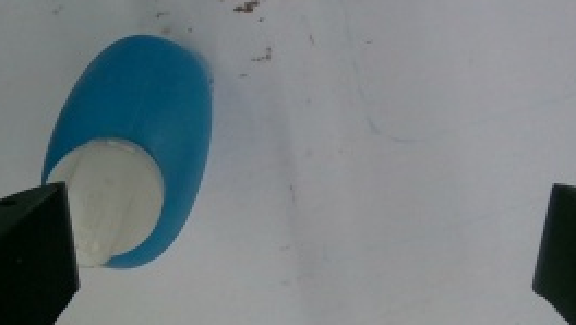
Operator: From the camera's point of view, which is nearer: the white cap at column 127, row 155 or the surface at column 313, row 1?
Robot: the white cap at column 127, row 155
